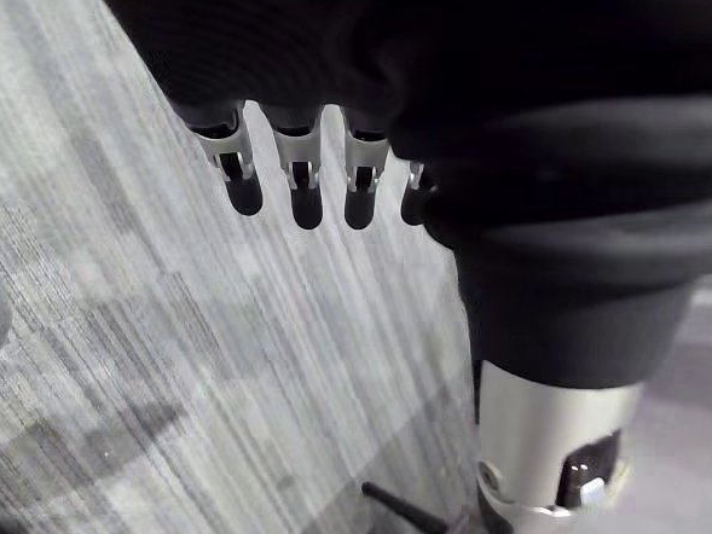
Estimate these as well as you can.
**Question:** When you look at this photo, can you tell me which of the two, pixel 38,477 or pixel 287,442, is positioned farther away from the camera that took it?
**Answer:** Pixel 287,442

**Question:** In three-dimensional space, how far apart are pixel 163,341 and pixel 285,104? Report lengths in m.
**Answer:** 0.571 m

**Question:** How far apart, point to point, are pixel 38,477 and pixel 614,458? Report lengths in m.
**Answer:** 0.657 m

**Question:** What's the distance to pixel 163,341 from the camera position? Report lengths in m.
**Answer:** 0.564 m

